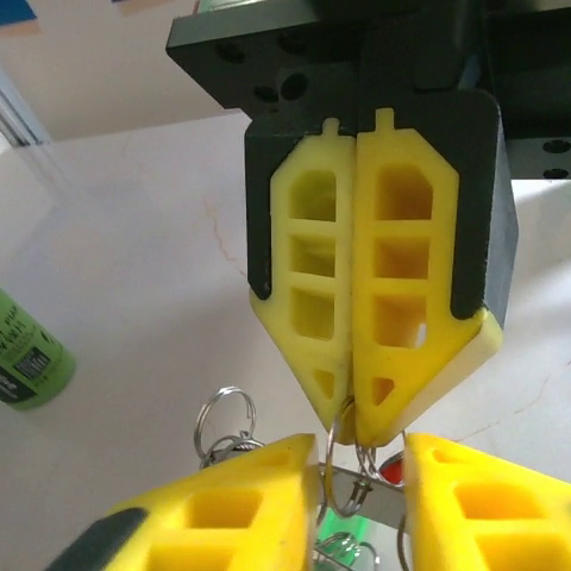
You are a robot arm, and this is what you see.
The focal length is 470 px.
**Would moving the gripper 3.6 inches in its pointing direction leave it still before the green cylindrical bottle?**
Yes

**For alignment with the green cylindrical bottle, would you move the gripper left or right?**
Left

